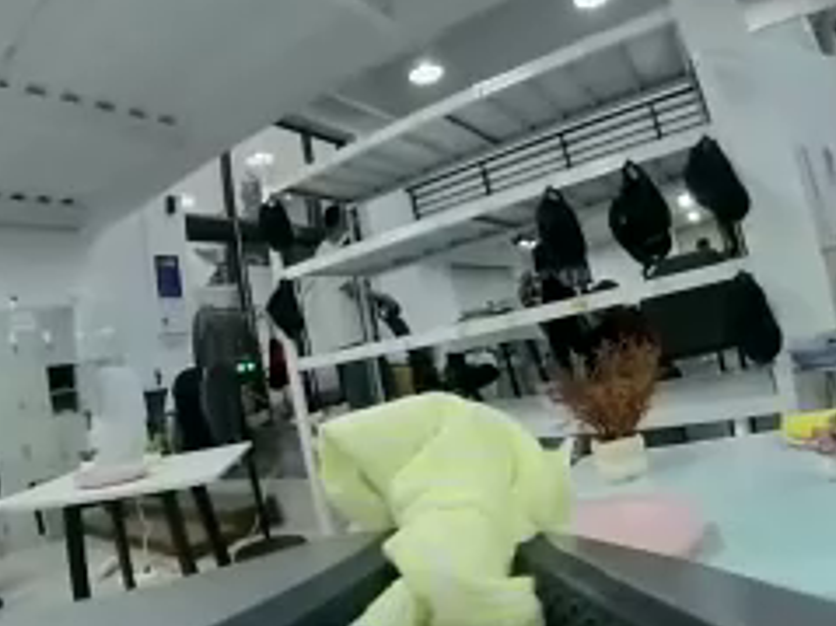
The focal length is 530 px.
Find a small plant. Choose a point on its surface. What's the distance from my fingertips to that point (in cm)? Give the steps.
Where the fingertips would meet: pixel (428, 514), depth ≈ 10.7 cm
Small plant: pixel (610, 396), depth ≈ 92.2 cm
Forward = object depth − fingertip depth = 92.2 − 10.7 = 81.5 cm
Right of the fingertips ≈ 27.8 cm
Down from the fingertips ≈ 18.4 cm
Total distance = √(forward² + right² + down²) = √(81.5² + 27.8² + 18.4²) = 88.1 cm
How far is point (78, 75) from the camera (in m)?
2.593
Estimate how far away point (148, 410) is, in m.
4.339
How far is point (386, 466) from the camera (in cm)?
11.4
